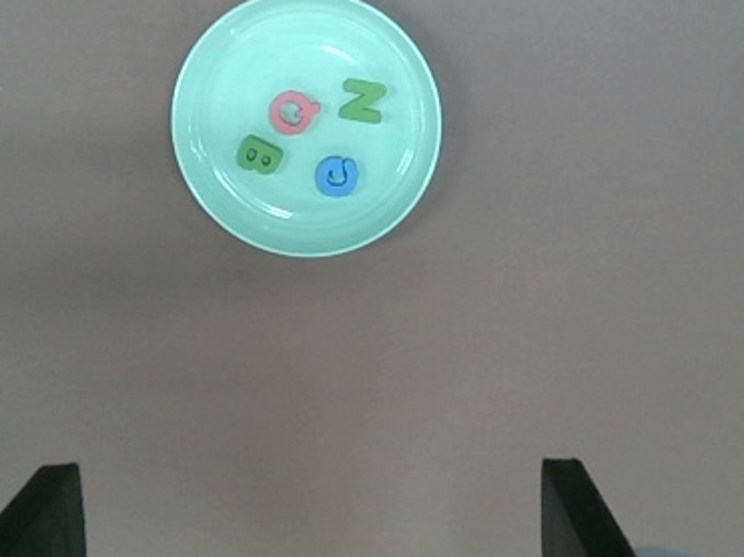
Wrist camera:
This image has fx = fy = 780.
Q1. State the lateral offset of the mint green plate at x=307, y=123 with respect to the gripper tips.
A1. 27 mm left to line up with the mint green plate at x=307, y=123.

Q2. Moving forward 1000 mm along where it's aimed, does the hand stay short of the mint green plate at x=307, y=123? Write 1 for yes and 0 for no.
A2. 0

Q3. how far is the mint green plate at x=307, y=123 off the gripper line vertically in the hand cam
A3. Jog 62 mm up.

